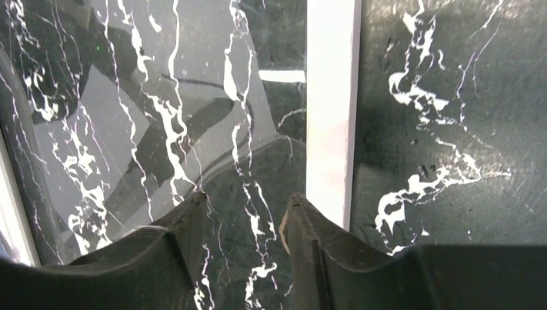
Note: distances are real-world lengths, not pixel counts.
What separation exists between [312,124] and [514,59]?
0.100 m

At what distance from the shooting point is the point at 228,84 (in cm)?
21.0

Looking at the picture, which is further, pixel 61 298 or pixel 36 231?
pixel 36 231

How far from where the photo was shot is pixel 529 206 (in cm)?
17.2

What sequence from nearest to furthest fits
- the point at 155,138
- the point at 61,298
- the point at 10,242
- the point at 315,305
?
the point at 61,298 < the point at 315,305 < the point at 155,138 < the point at 10,242

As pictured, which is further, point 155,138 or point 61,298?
point 155,138

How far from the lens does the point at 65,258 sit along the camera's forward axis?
339 millimetres

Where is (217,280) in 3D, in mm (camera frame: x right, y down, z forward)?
(-46, 102, 268)

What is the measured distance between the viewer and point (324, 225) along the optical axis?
10.4 centimetres

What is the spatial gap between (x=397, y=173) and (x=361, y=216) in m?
0.035

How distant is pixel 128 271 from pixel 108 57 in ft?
0.723

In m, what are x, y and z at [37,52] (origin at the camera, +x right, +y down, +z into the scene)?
(-0.191, -0.083, 0.262)

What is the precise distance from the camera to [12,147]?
0.313 meters

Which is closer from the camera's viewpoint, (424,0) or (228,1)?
(424,0)

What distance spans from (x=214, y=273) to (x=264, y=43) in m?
0.181

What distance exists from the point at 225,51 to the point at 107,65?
3.93 inches

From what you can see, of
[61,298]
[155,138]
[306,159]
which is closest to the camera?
[61,298]

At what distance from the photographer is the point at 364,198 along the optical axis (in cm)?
20.2

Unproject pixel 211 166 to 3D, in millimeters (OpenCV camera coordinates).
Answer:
(-44, 8, 235)

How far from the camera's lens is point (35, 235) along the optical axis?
0.347 m

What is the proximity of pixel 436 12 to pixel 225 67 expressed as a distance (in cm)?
11.7

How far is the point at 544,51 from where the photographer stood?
0.495 ft

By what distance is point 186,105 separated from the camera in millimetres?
227
